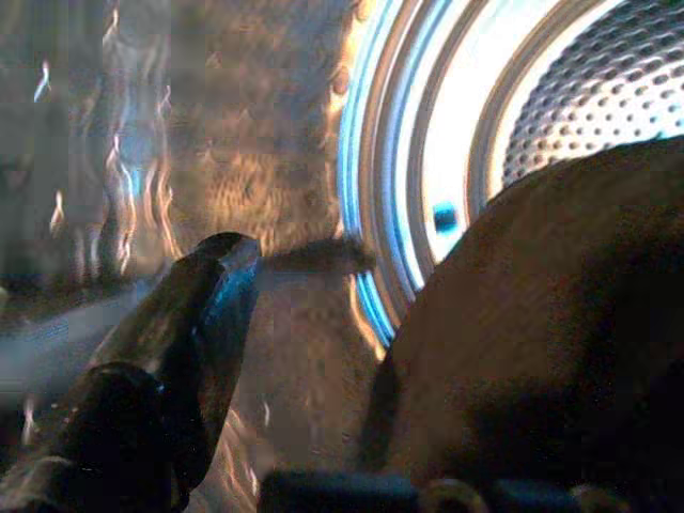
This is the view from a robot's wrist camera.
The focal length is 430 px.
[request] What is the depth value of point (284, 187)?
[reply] 41.7 cm
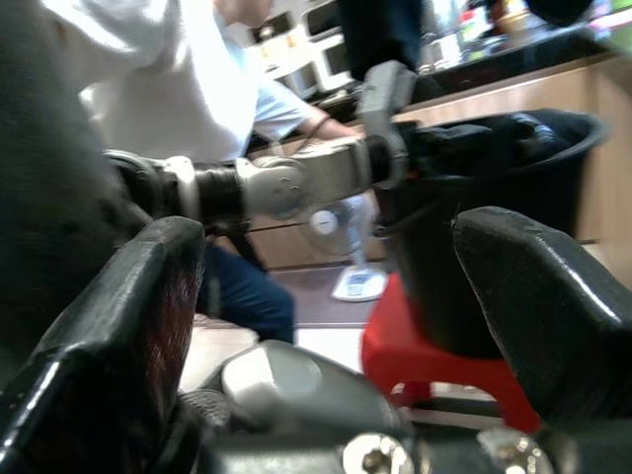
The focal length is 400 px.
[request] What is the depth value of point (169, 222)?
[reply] 9.0 cm
